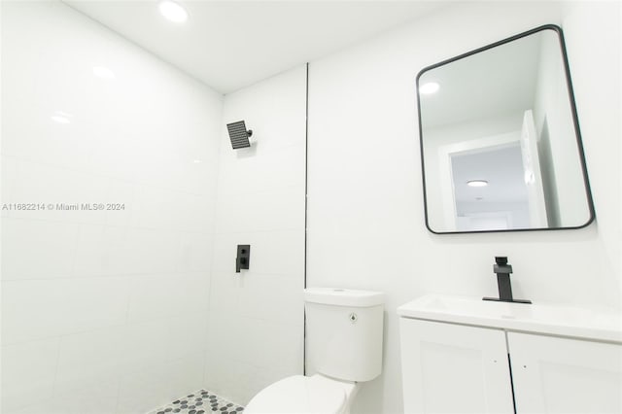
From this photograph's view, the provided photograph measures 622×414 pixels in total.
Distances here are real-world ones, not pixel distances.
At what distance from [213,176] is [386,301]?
1.47 metres

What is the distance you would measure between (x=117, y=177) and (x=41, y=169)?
31 centimetres

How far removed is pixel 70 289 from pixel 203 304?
77 cm

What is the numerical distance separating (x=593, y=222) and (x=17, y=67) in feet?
7.92

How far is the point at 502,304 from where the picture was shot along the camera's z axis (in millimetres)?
1074

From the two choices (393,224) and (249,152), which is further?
(249,152)

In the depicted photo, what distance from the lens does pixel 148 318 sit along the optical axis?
1619 mm

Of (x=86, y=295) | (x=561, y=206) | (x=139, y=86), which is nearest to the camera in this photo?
(x=561, y=206)

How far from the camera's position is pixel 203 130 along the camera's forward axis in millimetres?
2084

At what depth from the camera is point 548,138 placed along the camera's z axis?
1.16m

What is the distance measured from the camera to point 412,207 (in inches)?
54.7

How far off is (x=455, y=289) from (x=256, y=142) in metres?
1.50

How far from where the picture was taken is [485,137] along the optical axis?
1.29 m

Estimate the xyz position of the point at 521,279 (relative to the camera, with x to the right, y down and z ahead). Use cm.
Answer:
(83, 28, 113)

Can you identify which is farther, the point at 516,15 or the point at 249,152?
the point at 249,152

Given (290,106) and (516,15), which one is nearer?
(516,15)

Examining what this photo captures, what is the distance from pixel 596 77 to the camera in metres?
0.92

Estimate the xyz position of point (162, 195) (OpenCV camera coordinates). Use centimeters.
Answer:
(-92, -7, 177)

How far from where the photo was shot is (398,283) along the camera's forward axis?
1.37 m

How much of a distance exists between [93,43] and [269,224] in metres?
1.37

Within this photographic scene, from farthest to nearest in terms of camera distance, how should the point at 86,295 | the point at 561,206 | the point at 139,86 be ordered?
1. the point at 139,86
2. the point at 86,295
3. the point at 561,206

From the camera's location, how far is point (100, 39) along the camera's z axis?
1.56 metres

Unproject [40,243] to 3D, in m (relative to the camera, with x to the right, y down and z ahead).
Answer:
(-1.20, 0.16, 1.27)
